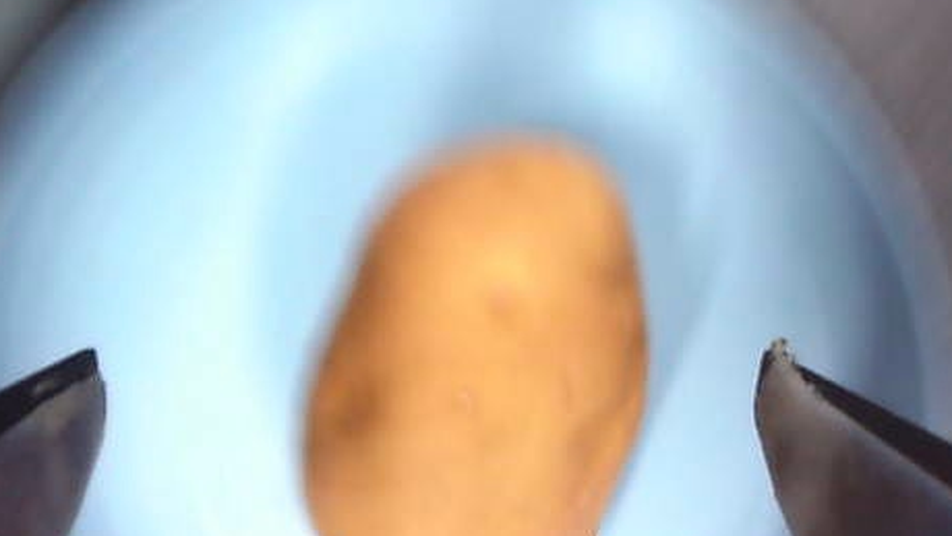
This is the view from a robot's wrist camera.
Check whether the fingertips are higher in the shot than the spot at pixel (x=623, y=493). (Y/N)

Y.

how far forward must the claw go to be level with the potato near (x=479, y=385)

2.0 cm along the approach axis.

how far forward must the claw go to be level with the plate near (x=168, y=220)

8.8 cm along the approach axis.

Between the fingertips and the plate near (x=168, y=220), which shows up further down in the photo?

The fingertips are further down in the photo.

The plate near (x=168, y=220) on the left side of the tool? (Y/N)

Y

